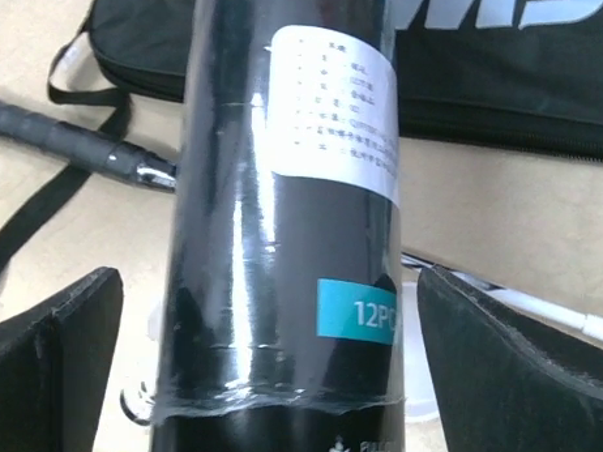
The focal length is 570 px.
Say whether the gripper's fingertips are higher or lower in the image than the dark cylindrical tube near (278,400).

The gripper's fingertips are higher in the image.

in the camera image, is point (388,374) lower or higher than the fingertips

In the camera image, point (388,374) appears lower than the fingertips.

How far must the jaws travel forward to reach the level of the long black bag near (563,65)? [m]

That'd be 0.144 m.

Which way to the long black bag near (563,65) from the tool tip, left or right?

For the long black bag near (563,65), it's right.

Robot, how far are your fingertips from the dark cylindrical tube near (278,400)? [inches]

I estimate 1.5 in.

